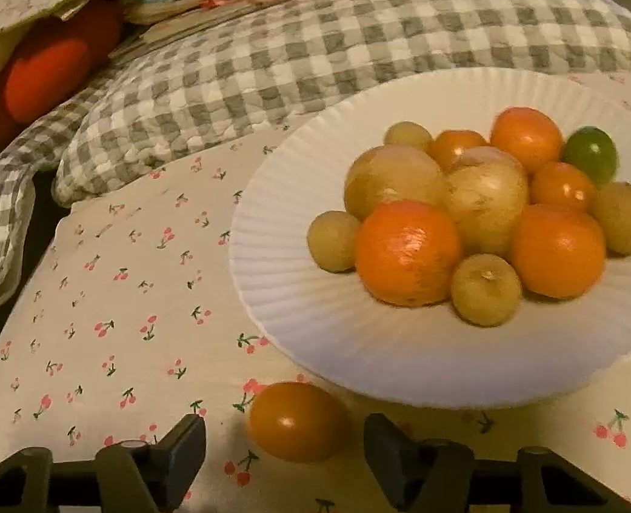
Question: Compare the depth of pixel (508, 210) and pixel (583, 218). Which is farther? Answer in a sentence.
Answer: Given pixel (508, 210) and pixel (583, 218), the farther one from the lens is pixel (508, 210).

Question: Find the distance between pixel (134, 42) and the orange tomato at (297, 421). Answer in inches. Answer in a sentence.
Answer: distance from pixel (134, 42) to the orange tomato at (297, 421) is roughly 18.9 inches

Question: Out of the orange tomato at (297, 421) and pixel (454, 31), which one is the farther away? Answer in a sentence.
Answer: When the orange tomato at (297, 421) and pixel (454, 31) are compared by camera distance, the farther is pixel (454, 31).

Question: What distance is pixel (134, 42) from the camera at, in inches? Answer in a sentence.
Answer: Pixel (134, 42) appears at a camera distance of 17.9 inches.

